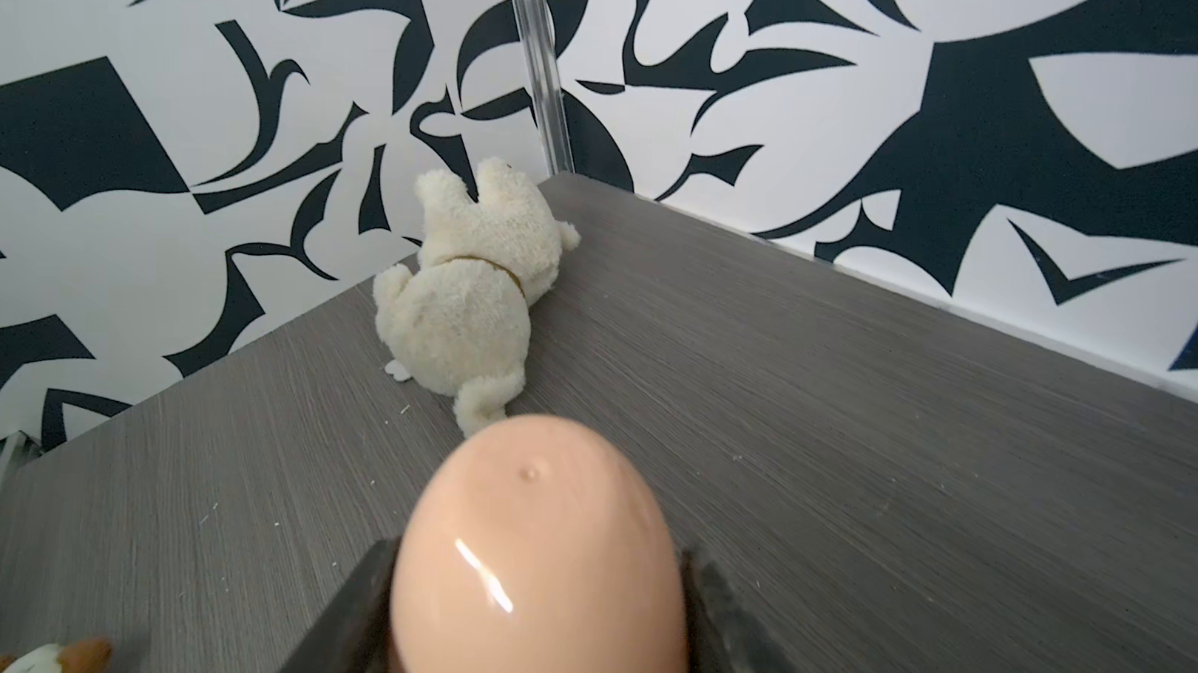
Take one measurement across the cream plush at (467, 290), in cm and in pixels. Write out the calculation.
Physical span ≈ 21.9 cm
Endpoints: (426, 389), (517, 171)
Span in pixels = √((517 - 426)² + (389 - 171)²) = 236 px
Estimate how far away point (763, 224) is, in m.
0.55
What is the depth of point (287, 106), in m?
0.58
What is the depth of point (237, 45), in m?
0.53
